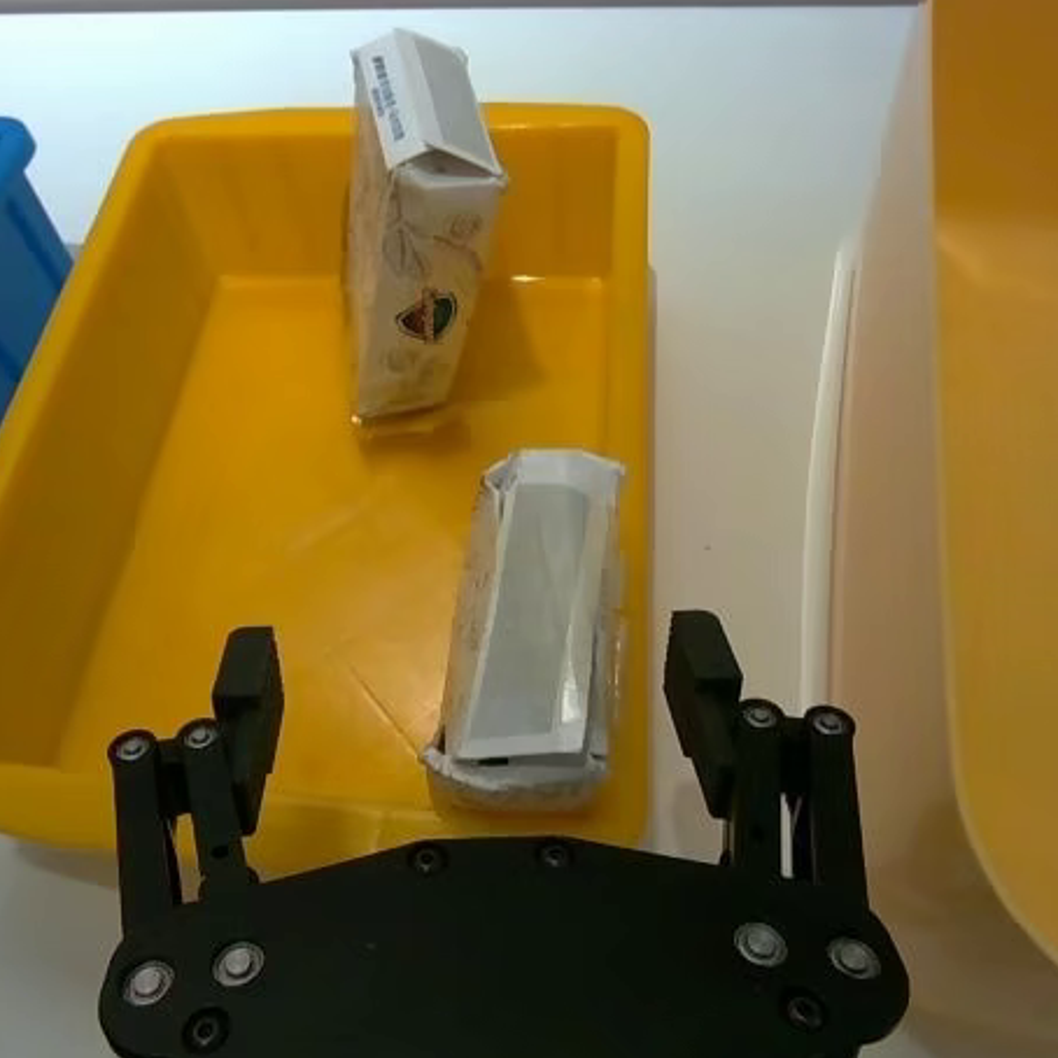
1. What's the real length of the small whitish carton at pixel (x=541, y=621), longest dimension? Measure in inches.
2.8
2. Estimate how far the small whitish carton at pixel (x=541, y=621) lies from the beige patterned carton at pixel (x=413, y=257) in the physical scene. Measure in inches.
5.3
